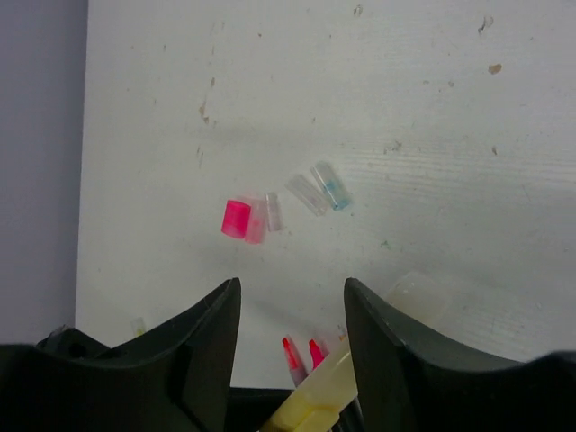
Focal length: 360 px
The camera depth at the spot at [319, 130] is 11 inches.
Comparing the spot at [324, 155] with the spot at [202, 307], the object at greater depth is the spot at [324, 155].
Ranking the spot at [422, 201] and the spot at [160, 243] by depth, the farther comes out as the spot at [160, 243].
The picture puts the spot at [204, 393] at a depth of 4 inches.
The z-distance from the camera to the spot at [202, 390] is 4 inches.
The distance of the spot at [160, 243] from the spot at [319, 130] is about 10 inches.
